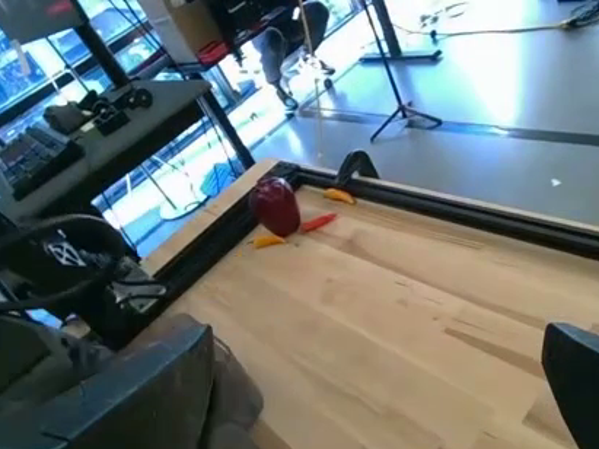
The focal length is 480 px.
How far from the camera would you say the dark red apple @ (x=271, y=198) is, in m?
0.680m
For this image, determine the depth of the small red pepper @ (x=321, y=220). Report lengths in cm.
69.7cm
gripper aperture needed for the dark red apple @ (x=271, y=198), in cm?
6.4cm
